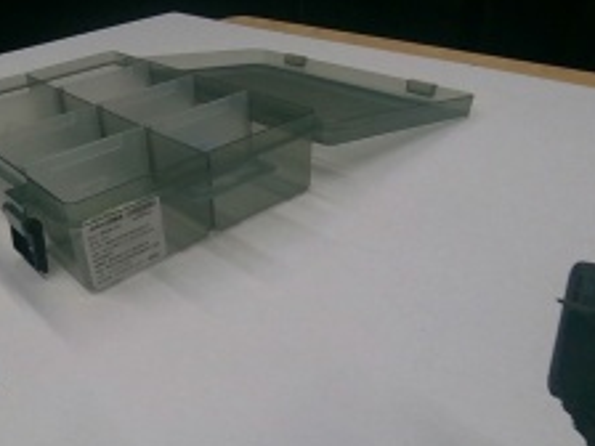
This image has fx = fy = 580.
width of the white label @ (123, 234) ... 3.3 cm
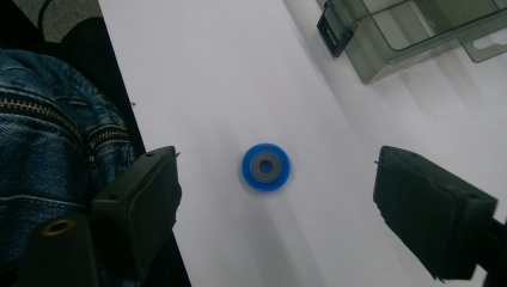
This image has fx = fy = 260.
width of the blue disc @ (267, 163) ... 2.9 cm
